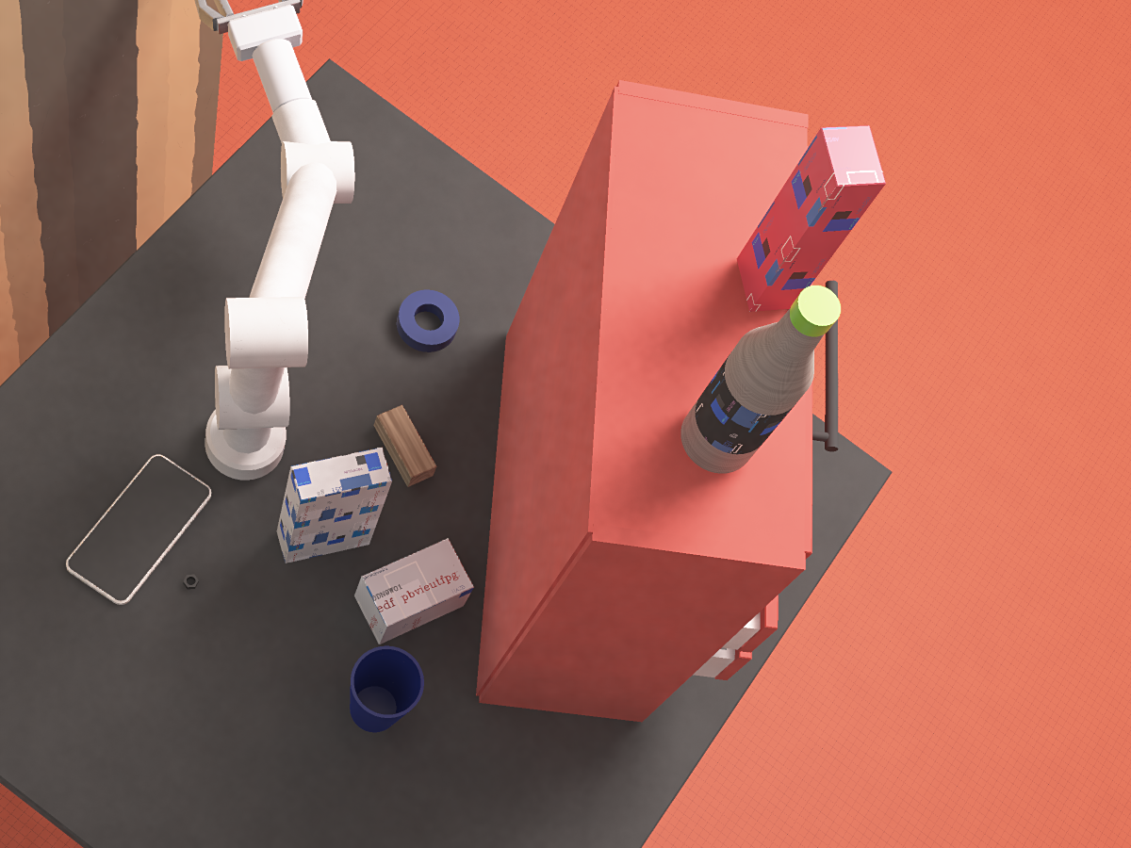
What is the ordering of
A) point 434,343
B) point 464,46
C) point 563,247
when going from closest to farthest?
point 563,247 → point 434,343 → point 464,46

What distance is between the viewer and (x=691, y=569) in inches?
54.58

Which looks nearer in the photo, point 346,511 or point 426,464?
point 346,511

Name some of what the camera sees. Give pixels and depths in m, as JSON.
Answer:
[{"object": "bottle", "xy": [758, 384], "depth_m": 1.256}, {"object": "cup", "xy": [384, 688], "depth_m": 1.758}]

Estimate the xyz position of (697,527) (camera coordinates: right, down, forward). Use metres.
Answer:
(0.101, 0.079, 1.365)

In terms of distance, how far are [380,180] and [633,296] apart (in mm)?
635

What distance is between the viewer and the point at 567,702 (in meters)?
1.757

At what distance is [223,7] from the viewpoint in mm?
1790

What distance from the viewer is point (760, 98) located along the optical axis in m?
3.317

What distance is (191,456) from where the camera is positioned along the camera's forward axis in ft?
5.949

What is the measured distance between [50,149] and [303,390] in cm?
39.4

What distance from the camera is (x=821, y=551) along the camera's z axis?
1927mm

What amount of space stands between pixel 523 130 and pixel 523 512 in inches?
64.40

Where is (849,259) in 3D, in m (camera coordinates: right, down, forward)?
(0.511, -0.296, 3.220)

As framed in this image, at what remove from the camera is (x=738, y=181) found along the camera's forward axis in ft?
4.915

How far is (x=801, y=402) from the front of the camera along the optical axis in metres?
1.428

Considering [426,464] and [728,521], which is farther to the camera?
[426,464]

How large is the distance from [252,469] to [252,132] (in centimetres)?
139.5
